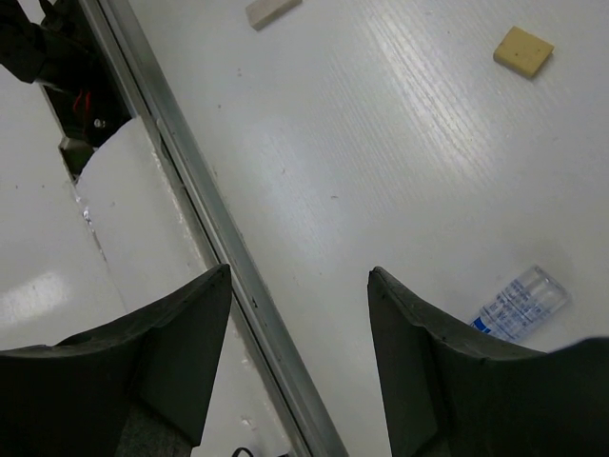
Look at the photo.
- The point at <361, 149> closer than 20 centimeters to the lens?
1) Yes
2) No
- 2) No
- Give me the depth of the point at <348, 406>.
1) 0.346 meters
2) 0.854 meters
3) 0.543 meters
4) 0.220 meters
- 1) 0.346 meters
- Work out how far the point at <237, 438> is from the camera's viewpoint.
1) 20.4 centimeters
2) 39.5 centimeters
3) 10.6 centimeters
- 2) 39.5 centimeters
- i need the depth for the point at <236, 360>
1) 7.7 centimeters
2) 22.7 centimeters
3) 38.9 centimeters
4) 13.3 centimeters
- 3) 38.9 centimeters
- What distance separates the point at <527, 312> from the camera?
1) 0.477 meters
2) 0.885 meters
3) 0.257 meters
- 3) 0.257 meters
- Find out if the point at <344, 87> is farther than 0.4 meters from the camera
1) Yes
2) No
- 2) No
